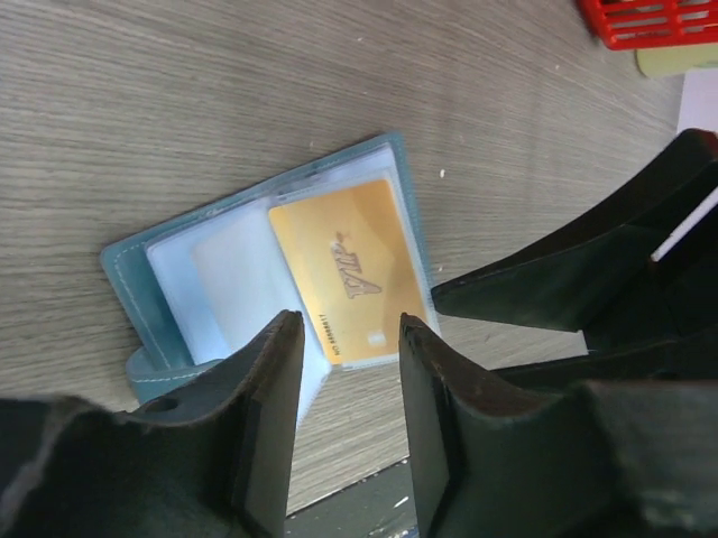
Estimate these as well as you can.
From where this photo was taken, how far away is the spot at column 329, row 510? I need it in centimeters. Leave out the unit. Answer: 25.3
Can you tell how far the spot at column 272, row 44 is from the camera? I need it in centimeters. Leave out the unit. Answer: 19.1
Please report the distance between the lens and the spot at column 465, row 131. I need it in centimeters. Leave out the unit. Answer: 28.9
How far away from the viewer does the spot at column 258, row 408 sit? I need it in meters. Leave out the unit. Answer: 0.079
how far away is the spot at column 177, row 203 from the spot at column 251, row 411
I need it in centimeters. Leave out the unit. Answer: 12.4
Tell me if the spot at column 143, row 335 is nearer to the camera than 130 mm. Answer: no
